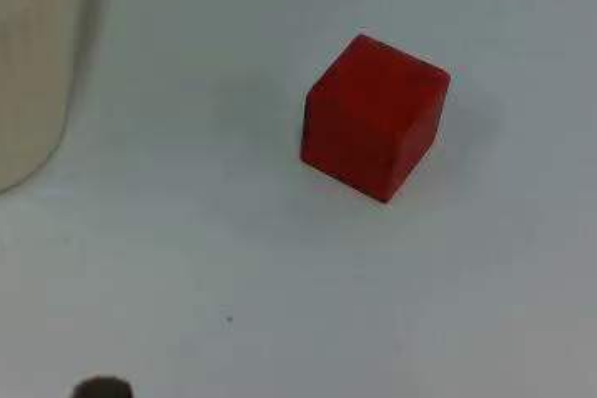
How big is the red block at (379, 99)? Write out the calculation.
Physical span ≈ 6.7 cm
Edges: (339, 180), (403, 52)
Span in pixels = √((403 - 339)² + (180 - 52)²) = 143 px
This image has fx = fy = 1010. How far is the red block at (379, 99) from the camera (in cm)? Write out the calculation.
Distance from the camera = focal length · physical span / span in pixels = 1010 · 6.7 / 143 = 47.3 cm
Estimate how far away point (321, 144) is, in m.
0.481
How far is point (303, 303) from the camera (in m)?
0.451
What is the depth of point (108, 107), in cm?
53.3
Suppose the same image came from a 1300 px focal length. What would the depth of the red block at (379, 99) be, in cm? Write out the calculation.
Distance from the camera = focal length · physical span / span in pixels = 1300 · 6.7 / 143 = 60.9 cm
